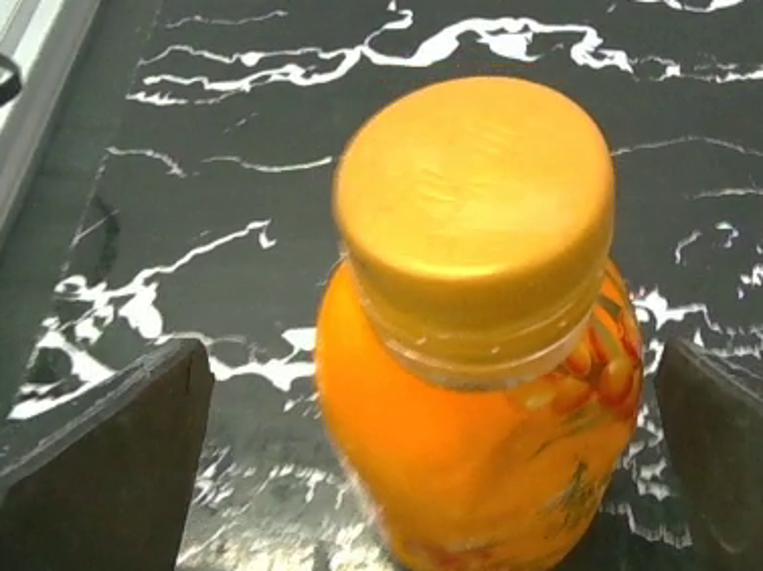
Operator: Is the cap at (474,193) over 1 inch across? True or false?
Robot: true
Operator: For the bottle at (478,345) to reach the location of the cap at (474,193), what distances along the camera's left/right, up/down and forward/back are needed?
Robot: 0.0 inches to the left, then 0.8 inches up, then 0.1 inches back
